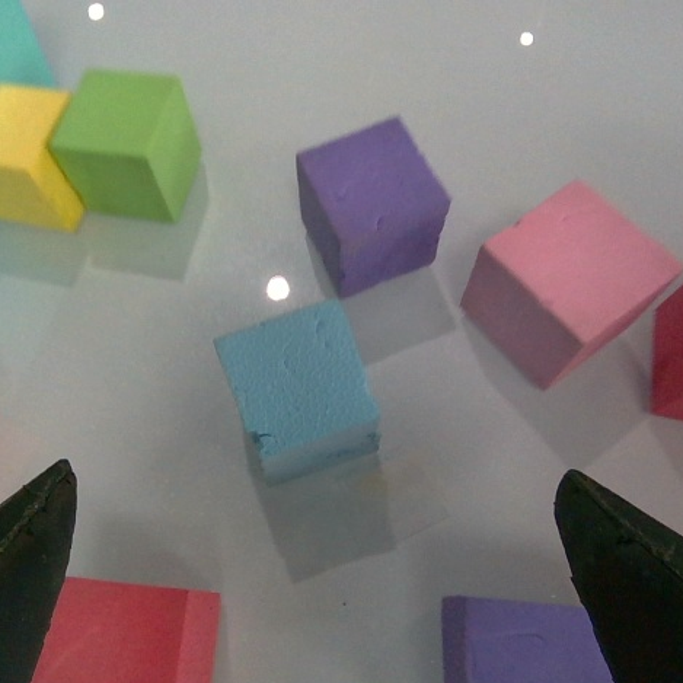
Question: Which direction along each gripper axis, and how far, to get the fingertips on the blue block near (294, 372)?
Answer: 0.003 meters to the right, 0.058 meters down, 0.132 meters forward

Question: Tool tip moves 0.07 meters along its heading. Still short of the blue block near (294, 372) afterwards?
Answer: yep

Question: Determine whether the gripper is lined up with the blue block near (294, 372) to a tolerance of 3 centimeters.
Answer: nope

